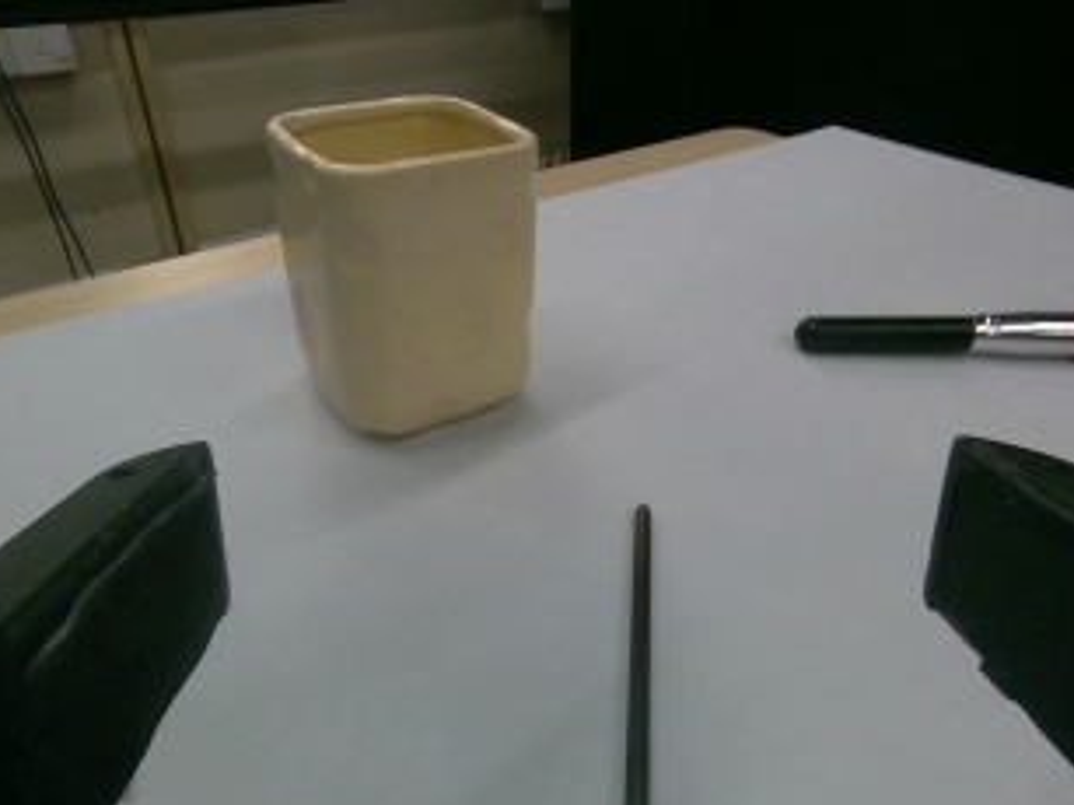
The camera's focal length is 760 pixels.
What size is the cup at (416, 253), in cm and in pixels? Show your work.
Actual size ≈ 13.0 cm
Endpoints: (395, 101), (439, 420)
Apparent size = √((439 - 395)² + (420 - 101)²) = 322 px
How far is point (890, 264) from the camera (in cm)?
44.0
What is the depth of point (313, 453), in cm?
29.4
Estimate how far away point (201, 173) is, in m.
1.429
